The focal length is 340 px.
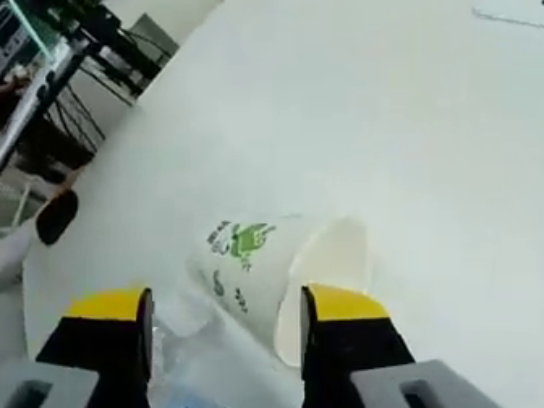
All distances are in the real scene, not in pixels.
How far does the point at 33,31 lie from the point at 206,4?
170.6cm

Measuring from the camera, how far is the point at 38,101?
1.240 ft

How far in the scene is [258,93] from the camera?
1.054 feet

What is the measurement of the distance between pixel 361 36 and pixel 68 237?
447 millimetres

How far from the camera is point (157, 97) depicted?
46.7 cm

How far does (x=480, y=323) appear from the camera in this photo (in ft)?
0.438

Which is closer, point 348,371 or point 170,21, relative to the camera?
point 348,371

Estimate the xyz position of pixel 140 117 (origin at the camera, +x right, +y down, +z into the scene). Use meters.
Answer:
(-0.197, -0.127, 0.472)

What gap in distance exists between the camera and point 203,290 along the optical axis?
243mm

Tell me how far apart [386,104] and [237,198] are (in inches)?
5.25

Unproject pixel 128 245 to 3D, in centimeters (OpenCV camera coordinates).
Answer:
(-14.3, 4.6, 32.6)

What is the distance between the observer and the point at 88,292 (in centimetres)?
32.7

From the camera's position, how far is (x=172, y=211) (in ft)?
1.016

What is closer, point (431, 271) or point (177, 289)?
point (431, 271)

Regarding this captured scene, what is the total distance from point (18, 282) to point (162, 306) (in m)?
0.429

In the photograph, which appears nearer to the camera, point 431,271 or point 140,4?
point 431,271

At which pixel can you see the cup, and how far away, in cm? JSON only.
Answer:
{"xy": [274, 261], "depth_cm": 14.3}

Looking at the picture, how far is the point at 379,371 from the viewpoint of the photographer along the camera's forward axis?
0.233 ft
